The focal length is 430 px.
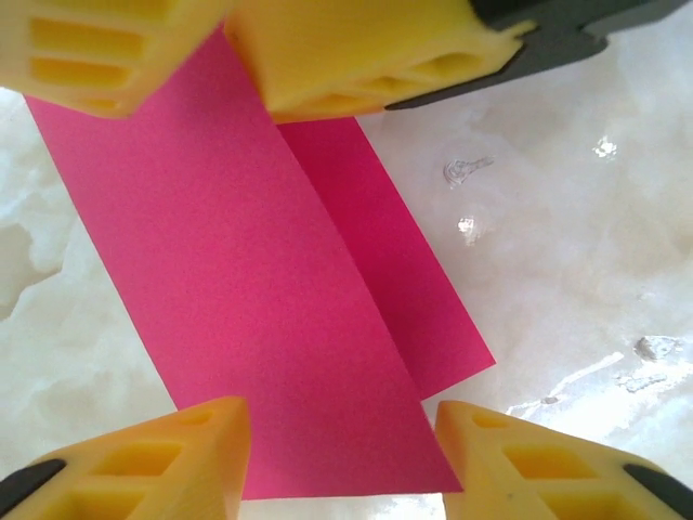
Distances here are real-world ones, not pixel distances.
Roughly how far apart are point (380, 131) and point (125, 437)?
102 mm

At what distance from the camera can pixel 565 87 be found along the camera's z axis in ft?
0.393

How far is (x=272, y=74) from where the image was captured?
0.066m

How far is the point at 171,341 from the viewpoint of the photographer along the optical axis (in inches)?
4.99

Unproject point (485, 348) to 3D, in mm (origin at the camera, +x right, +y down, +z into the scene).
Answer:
(43, 25, 124)

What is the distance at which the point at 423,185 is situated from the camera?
0.415ft

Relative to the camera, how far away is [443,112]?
0.412 feet

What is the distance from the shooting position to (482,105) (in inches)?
4.87

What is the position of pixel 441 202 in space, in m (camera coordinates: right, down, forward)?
(0.030, -0.018, 0.126)

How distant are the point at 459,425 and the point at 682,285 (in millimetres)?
85

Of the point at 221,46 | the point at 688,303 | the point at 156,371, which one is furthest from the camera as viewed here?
the point at 156,371

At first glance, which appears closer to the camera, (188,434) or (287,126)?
(188,434)

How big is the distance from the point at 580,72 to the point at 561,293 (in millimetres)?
63

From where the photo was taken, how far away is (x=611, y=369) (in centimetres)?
11.8

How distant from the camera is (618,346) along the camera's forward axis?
11.8 centimetres

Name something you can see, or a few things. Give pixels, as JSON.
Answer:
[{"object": "pink paper", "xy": [271, 293]}]

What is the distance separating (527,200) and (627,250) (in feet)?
0.099

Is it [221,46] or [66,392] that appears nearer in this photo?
[221,46]
